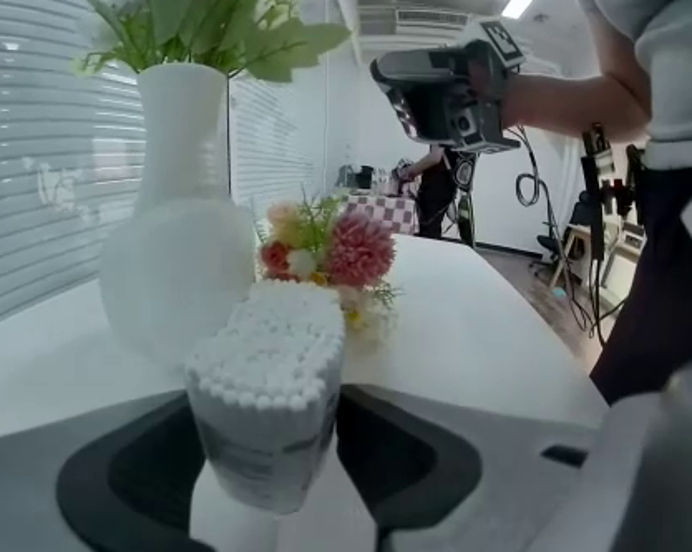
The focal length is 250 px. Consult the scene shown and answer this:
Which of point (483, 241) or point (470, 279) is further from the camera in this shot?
point (483, 241)

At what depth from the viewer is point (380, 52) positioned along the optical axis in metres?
3.206

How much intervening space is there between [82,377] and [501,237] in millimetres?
4900

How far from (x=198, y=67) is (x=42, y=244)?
12.27 inches

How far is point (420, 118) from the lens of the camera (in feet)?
0.909

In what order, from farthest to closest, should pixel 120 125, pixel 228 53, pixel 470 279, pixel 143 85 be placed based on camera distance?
pixel 470 279 > pixel 120 125 > pixel 228 53 > pixel 143 85

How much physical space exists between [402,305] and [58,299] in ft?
1.395

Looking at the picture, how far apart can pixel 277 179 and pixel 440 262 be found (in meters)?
0.671

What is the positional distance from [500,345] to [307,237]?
8.99 inches

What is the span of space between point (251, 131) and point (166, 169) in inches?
25.61

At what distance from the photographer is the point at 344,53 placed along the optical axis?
195.4cm

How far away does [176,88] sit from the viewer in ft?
0.320

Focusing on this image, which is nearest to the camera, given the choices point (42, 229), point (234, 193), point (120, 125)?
point (42, 229)

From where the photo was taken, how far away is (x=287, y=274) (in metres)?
0.216

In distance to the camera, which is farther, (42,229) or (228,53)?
(42,229)

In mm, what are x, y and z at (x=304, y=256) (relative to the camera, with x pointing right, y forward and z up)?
(-32, 198, 16)

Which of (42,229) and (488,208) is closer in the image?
(42,229)

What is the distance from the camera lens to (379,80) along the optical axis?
235 millimetres

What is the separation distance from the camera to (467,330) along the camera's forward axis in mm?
279

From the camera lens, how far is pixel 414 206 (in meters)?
1.877

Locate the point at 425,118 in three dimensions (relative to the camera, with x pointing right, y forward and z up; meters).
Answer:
(0.103, 0.278, 0.184)

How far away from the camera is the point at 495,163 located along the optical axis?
371.4 cm

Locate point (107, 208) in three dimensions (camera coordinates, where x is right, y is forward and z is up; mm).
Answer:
(-349, 258, 106)
